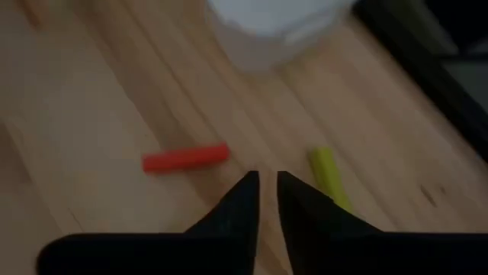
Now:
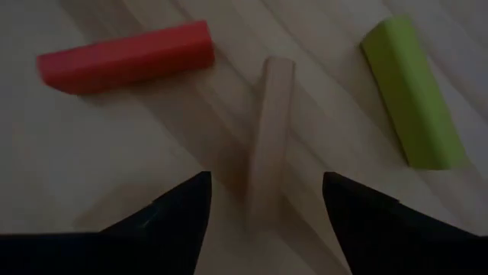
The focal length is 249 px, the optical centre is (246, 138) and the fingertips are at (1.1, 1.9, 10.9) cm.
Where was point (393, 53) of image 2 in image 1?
[321, 166]
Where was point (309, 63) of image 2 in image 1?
[279, 162]
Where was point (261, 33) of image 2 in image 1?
[254, 144]
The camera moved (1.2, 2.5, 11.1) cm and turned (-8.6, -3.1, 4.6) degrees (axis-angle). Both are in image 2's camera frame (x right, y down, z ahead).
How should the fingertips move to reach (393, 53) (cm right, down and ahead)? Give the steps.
In image 1: (321, 166)
Lens distortion: small
With the camera's turn undone = (321, 166) rotated by (8.6, 3.1, -4.6) degrees = (336, 122)
Disparity in y = 122 - 53 = 69 px
Pixels from centre = 122 - 138 = -16 px
Depth = (focal length * move down - pixels from centre * move ahead) / disparity = (249 * 2.5 - (-16) * 11.1) / 69 = (622.5 - (-177.6)) / 69 = 800.1 / 69 = 11.6 cm
Right of the camera ~ 7.0 cm
Down from the camera ~ -4.0 cm
Offset = (right, down, depth) - fingertips = (7.0, -4.0, 11.6) - (1.1, 1.9, 10.9) = (5.9, -5.9, 0.7) cm
If I closed now, would that point be between the fingertips? no
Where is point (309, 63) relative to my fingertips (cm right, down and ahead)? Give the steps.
In image 1: (279, 162)
Lens distortion: small
With the camera's turn undone = (279, 162) rotated by (8.6, 3.1, -4.6) degrees = (293, 121)
Disparity in y = 121 - 63 = 58 px
Pixels from centre = 121 - 138 = -17 px
Depth = (focal length * move down - pixels from centre * move ahead) / disparity = (249 * 2.5 - (-17) * 11.1) / 58 = (622.5 - (-188.7)) / 58 = 811.2 / 58 = 14.0 cm
Right of the camera = (x - centre x) * depth / focal length = (309 - 246) * 14.0 / 249 = 3.5 cm
Down from the camera = (y - centre y) * depth / focal length = (63 - 138) * 14.0 / 249 = -4.2 cm
Offset = (right, down, depth) - fingertips = (3.5, -4.2, 14.0) - (1.1, 1.9, 10.9) = (2.4, -6.1, 3.1) cm
If I closed now, would that point be between the fingertips? no
